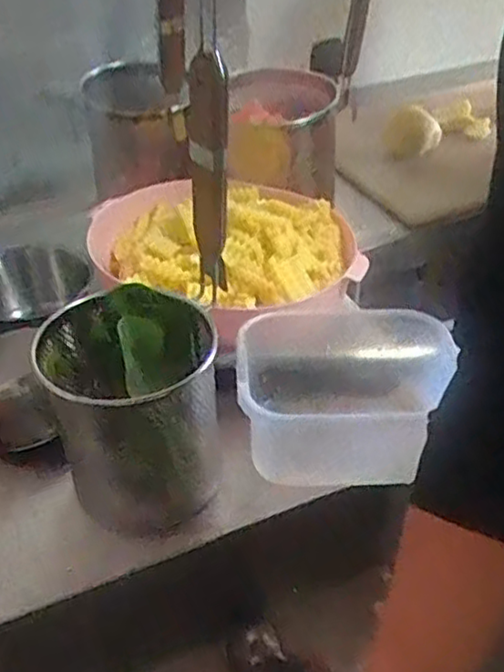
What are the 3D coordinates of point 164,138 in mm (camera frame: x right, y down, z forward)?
(-114, -258, 894)

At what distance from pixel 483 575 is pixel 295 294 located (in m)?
0.354

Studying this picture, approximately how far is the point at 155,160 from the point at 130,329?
45.0 cm

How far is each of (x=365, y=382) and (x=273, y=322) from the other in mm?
126

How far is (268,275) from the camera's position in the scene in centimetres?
66.5

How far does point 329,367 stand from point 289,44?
0.703 metres

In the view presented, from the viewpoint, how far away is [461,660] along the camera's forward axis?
365 millimetres

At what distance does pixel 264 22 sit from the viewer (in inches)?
42.00

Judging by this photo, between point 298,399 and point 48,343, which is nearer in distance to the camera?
point 48,343

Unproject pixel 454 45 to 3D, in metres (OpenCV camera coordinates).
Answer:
(0.401, -0.574, 1.347)

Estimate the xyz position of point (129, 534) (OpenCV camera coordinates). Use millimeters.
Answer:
(-103, 168, 563)

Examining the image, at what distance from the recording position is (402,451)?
21.61 inches

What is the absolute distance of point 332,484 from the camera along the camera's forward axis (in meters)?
0.581

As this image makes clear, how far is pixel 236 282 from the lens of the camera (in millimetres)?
665

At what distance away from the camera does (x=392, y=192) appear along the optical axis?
1017mm

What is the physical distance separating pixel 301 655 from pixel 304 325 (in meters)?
0.326

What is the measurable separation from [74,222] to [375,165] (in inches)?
17.77

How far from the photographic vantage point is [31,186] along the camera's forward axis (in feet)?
3.530

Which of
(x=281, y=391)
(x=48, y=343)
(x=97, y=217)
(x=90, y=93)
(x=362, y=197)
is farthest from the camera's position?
(x=362, y=197)

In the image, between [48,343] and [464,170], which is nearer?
[48,343]

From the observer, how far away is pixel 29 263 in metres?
0.727

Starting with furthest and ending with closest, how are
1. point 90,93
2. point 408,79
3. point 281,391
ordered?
point 408,79 > point 90,93 > point 281,391

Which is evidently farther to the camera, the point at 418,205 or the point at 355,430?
the point at 418,205
